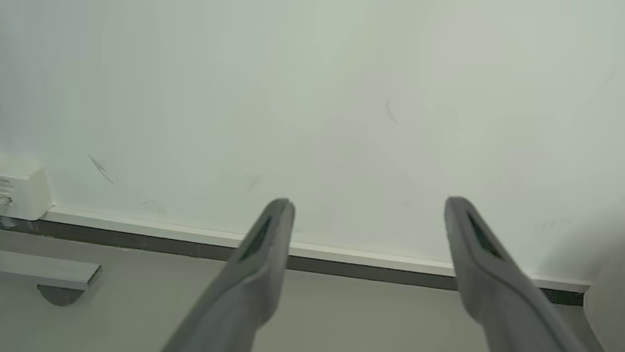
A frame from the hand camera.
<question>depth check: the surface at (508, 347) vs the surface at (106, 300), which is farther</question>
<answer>surface at (106, 300)</answer>
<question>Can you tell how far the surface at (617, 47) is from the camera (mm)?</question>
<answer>497</answer>
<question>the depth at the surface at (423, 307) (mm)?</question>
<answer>732</answer>
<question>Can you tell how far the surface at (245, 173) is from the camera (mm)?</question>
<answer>685</answer>
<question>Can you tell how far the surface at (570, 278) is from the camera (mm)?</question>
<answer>735</answer>
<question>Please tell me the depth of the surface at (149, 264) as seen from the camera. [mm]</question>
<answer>765</answer>
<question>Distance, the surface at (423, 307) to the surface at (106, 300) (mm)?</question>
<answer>581</answer>
